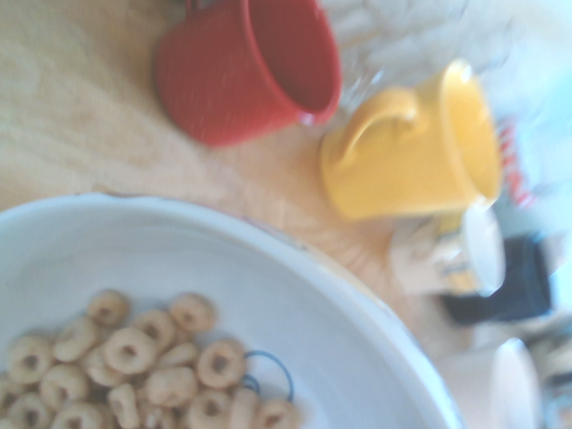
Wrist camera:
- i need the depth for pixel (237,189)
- About 41.8 centimeters
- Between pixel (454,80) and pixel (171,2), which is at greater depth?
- Pixel (454,80)
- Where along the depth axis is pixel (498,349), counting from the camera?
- About 54.6 centimeters
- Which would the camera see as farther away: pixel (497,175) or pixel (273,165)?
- Pixel (497,175)
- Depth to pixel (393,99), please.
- About 42.3 centimeters
